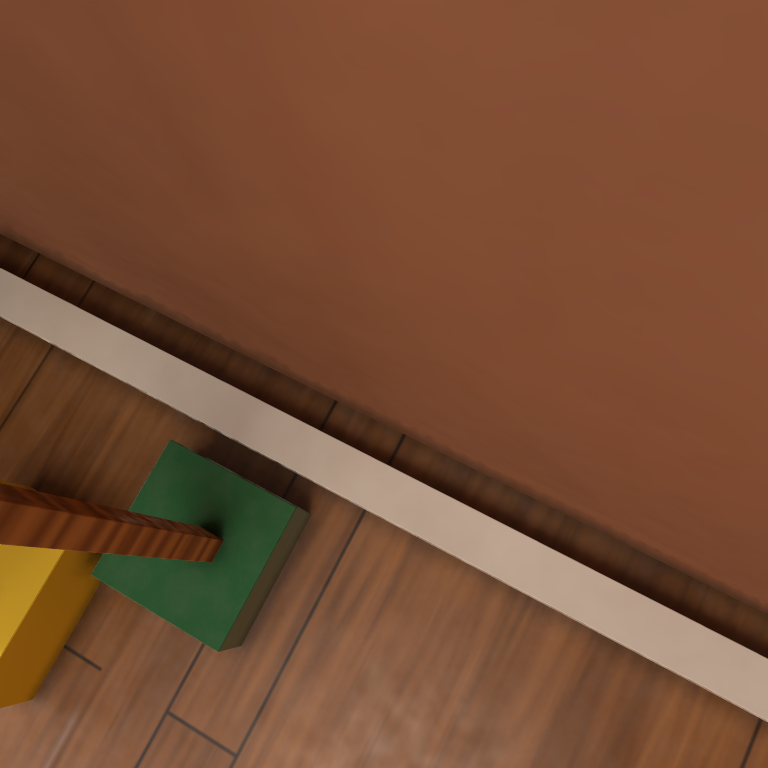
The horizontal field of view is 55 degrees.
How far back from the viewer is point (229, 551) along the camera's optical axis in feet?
3.860

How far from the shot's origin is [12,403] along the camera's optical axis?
1419 millimetres

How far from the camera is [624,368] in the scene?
0.509 metres

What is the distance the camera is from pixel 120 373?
1312mm

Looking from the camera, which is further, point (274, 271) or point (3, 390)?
point (3, 390)

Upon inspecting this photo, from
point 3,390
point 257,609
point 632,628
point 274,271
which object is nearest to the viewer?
point 274,271

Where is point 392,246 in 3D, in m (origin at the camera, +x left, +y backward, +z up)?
(-0.006, -0.512, 0.096)

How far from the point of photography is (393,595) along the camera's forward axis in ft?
4.088

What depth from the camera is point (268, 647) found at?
1.247 metres

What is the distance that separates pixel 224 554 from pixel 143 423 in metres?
0.344

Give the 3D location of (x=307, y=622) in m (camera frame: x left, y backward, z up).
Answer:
(0.130, -1.250, -0.405)

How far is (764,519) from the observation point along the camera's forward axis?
2.239 feet

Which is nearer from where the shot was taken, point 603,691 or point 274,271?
point 274,271

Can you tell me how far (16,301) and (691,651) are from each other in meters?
1.298

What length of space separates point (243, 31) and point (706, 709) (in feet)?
3.904

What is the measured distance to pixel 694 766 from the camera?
44.48 inches

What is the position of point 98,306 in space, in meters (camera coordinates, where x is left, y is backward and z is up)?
(0.563, -1.453, 0.153)

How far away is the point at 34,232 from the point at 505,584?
3.294 ft

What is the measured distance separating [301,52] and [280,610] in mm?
1074

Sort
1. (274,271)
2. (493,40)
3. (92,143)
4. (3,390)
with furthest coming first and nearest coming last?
(3,390) → (274,271) → (92,143) → (493,40)

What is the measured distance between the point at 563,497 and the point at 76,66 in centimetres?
86.5

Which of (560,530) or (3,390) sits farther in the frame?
(3,390)

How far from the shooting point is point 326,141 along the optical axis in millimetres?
415
